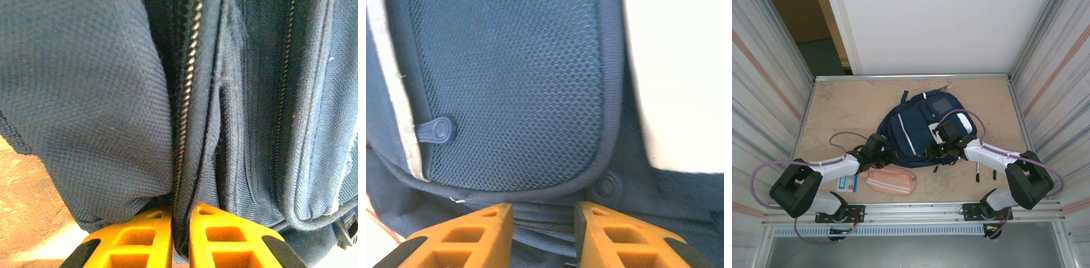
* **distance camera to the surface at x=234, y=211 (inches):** 4
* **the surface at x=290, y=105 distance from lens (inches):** 3
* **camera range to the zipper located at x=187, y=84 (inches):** 2
